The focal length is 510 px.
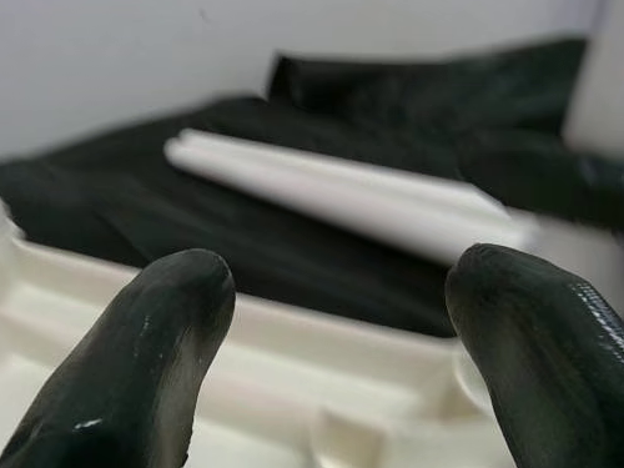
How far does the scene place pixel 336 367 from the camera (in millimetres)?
263

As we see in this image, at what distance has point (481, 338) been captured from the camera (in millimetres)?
88

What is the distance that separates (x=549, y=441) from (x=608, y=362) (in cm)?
1.4

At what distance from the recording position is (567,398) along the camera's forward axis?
0.209 ft

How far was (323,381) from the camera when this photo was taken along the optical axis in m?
0.26

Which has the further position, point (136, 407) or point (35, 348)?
point (35, 348)

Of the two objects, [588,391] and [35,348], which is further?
[35,348]

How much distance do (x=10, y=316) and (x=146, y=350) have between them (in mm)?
259

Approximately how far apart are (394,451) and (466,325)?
15.2 cm

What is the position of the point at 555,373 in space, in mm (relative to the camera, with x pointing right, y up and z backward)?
(31, -18, -66)

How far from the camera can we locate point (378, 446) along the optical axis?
0.748 ft

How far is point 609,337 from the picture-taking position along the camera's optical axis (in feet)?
0.21

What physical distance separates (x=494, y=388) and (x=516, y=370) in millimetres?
10

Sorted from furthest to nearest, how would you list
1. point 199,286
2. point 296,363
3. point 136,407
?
point 296,363 > point 199,286 > point 136,407

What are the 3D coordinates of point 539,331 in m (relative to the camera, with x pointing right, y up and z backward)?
(0.031, -0.013, -0.069)

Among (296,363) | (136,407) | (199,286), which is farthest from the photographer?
(296,363)

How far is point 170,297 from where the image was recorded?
2.92 inches

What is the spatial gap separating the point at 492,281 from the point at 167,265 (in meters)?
0.06

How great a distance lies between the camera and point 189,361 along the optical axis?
7.3cm

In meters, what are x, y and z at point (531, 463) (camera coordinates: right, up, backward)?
(0.032, -0.033, -0.073)

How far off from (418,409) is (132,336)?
0.686 feet

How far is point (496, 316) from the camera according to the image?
0.269 feet
